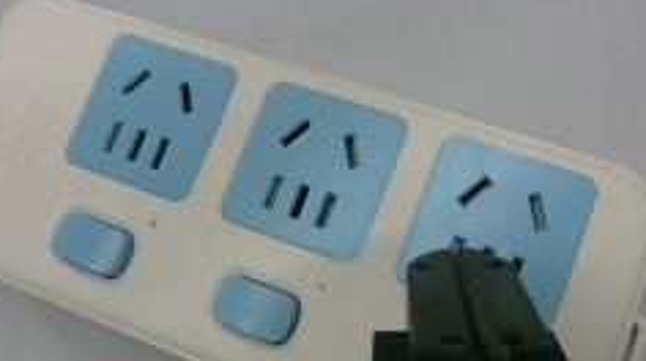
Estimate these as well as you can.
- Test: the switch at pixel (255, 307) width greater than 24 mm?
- No
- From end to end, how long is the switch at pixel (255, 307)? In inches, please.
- ~0.7 in
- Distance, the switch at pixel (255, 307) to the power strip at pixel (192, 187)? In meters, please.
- ~0.032 m
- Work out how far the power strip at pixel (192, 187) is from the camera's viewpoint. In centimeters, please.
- ~13.3 cm
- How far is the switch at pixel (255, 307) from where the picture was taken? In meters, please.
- ~0.125 m
